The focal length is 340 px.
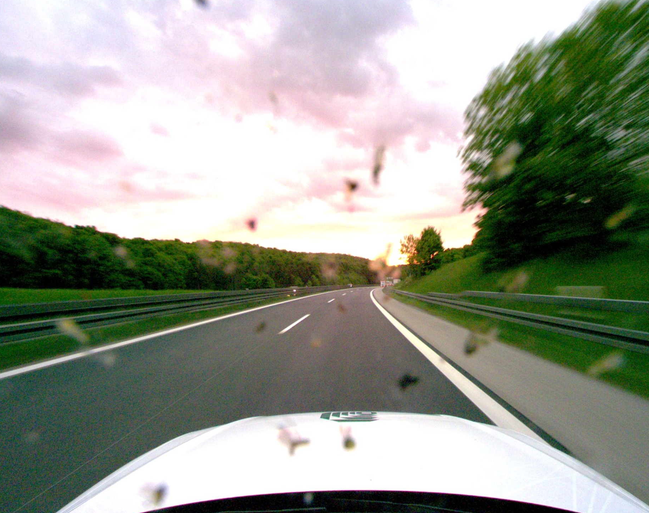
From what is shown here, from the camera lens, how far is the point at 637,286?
10076mm

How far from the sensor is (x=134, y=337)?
1027cm

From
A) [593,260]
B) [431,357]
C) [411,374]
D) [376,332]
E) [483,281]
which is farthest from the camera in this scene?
[483,281]

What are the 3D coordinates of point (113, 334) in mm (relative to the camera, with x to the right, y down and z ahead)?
(-6421, 2373, 10833)

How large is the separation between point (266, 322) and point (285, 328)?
2319 millimetres

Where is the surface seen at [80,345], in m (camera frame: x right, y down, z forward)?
(-6.10, 2.24, 8.92)

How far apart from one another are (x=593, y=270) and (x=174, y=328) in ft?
53.4

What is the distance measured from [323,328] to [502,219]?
15.0 metres

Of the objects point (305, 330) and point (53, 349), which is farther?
point (305, 330)

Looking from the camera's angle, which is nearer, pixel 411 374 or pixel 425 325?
pixel 411 374

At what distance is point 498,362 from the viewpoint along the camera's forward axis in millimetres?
6245

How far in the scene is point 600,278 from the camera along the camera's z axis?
1206 cm

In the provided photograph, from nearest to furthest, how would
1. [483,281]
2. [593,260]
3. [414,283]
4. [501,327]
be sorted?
[501,327] < [593,260] < [483,281] < [414,283]

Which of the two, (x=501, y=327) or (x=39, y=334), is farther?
(x=501, y=327)

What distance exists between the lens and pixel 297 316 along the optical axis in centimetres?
1646

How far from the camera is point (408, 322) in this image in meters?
13.0

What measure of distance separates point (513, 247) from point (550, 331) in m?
16.0

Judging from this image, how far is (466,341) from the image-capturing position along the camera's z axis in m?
8.64

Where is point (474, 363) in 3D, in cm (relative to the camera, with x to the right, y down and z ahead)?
(284, 199, 622)

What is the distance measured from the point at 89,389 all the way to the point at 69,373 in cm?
151

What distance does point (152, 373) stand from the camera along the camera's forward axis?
6.14 metres

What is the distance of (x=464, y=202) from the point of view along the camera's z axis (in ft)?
88.3

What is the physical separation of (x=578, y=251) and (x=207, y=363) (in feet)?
53.2
